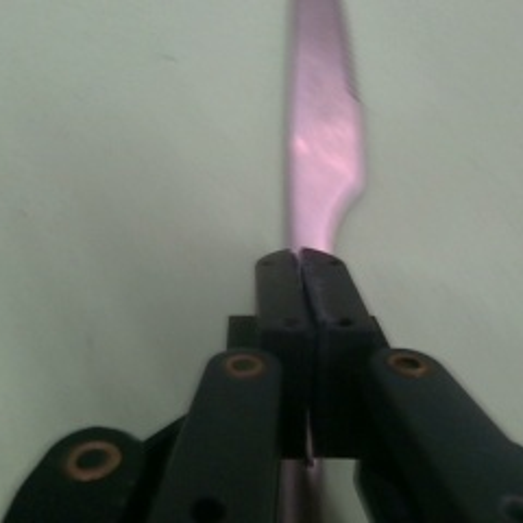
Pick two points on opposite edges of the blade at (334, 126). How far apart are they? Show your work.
True size ≈ 2.1 cm
Opposite edges: (288, 126), (362, 126)
Size in pixels = 362 − 288 = 74 px
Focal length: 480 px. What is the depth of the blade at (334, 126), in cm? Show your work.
Depth = focal length × true size / size in pixels = 480 × 2.1 / 74 = 13.6 cm
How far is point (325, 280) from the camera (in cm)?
9.0
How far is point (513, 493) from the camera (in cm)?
4.5
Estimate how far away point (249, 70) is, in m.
0.145
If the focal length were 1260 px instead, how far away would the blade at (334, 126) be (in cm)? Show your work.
Depth = focal length × true size / size in pixels = 1260 × 2.1 / 74 = 35.8 cm
